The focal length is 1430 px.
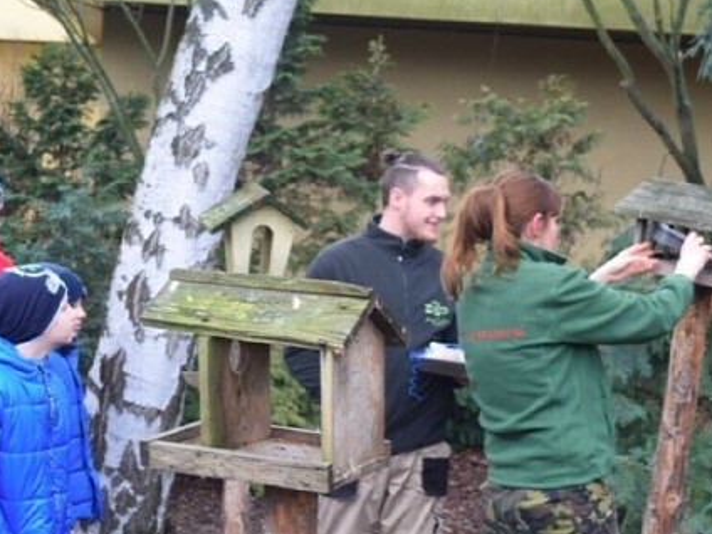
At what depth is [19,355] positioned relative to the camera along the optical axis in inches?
157

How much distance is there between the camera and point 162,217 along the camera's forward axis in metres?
4.97

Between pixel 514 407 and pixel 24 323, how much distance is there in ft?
4.54

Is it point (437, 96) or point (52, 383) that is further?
point (437, 96)

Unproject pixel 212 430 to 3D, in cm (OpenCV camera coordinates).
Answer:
(-37, 42, 363)

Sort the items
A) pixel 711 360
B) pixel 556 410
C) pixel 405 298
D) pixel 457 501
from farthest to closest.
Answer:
pixel 457 501, pixel 711 360, pixel 405 298, pixel 556 410

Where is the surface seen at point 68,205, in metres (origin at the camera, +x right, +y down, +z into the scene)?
(-1.56, -0.33, 7.66)

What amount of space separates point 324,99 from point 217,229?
17.9ft

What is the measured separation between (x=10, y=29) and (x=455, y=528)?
33.4ft

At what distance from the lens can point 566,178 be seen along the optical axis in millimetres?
10180

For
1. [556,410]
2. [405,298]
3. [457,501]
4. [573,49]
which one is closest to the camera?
[556,410]

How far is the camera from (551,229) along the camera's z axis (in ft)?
13.6

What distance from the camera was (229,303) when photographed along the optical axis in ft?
11.6

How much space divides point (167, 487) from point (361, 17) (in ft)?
22.9

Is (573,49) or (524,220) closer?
(524,220)

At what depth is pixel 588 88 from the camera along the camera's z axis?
11970mm

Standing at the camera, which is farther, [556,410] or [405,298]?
[405,298]

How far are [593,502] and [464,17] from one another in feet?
25.2

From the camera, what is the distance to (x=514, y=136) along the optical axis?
9.02 meters

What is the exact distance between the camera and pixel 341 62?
39.5ft

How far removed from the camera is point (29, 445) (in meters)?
3.93

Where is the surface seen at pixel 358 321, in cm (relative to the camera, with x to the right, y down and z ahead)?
(1, 13, 341)

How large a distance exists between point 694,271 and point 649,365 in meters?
2.12
